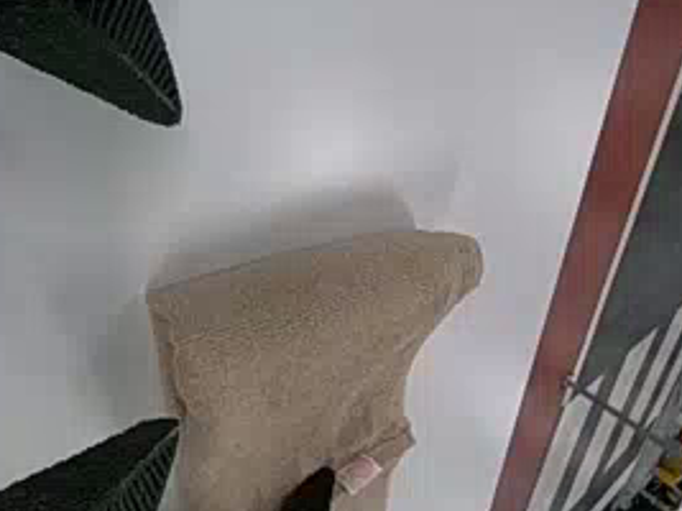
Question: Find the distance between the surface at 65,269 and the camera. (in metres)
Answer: About 0.26 m

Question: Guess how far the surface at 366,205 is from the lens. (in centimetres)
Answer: About 34 cm

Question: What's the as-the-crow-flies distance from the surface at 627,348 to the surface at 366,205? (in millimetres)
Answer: About 4493 mm

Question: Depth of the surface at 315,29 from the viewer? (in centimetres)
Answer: About 27 cm

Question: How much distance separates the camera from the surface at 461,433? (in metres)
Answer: About 0.56 m

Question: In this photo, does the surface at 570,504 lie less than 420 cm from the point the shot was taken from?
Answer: No

